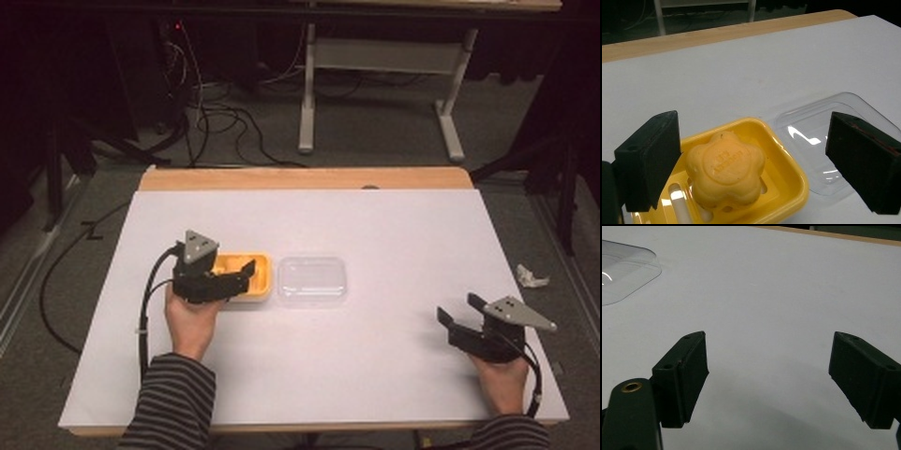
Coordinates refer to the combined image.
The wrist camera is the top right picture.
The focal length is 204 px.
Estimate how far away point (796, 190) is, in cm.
16.0
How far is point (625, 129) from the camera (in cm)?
22.3
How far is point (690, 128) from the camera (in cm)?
23.2
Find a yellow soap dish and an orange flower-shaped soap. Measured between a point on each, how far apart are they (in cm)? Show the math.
Yellow soap dish: at (790, 184), depth ≈ 17.0 cm
Orange flower-shaped soap: at (725, 167), depth ≈ 15.3 cm
Difference across the image ≈ 5.7 cm
Depth difference = 17.0 - 15.3 = 1.7 cm
Straight-line distance = √(difference across the image² + depth difference²) = √(5.7² + 1.7²) = 5.9 cm
